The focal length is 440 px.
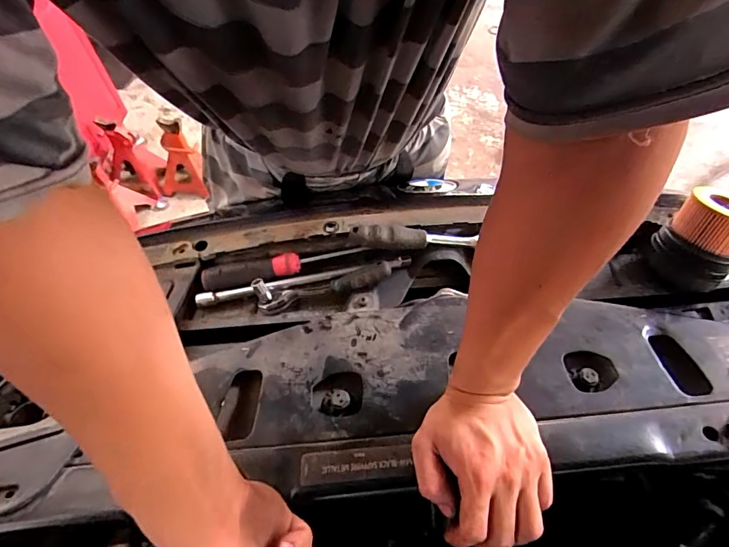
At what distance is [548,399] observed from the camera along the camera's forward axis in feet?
1.302

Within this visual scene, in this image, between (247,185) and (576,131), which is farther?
(247,185)

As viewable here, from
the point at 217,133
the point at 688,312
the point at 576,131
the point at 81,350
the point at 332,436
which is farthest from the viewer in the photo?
the point at 217,133

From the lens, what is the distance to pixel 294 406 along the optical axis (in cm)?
40.8

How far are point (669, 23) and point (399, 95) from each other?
0.672ft

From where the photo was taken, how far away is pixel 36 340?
9.10 inches

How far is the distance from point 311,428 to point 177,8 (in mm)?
315

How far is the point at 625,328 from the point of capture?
1.440 feet

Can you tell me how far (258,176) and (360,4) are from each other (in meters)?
0.383

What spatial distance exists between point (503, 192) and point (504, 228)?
0.066 ft

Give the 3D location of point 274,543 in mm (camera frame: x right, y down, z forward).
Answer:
(-63, 192, 324)

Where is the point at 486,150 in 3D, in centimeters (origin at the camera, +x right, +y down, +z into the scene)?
(52.2, -52.6, 185.9)

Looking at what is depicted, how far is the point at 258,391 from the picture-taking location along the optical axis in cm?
42.8

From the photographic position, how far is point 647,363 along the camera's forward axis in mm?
412

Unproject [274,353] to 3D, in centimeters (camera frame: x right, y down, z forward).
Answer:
(-8.8, 8.0, 45.2)

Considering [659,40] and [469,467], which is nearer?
[659,40]

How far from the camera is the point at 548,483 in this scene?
13.01 inches

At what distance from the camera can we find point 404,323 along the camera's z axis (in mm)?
465

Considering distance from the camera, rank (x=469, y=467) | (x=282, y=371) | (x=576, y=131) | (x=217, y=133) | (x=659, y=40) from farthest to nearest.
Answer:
(x=217, y=133) > (x=282, y=371) > (x=469, y=467) > (x=576, y=131) > (x=659, y=40)

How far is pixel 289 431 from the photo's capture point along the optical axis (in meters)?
0.390

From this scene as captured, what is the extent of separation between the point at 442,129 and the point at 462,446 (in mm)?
440

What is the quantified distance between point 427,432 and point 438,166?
16.46 inches

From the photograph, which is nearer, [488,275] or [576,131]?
[576,131]
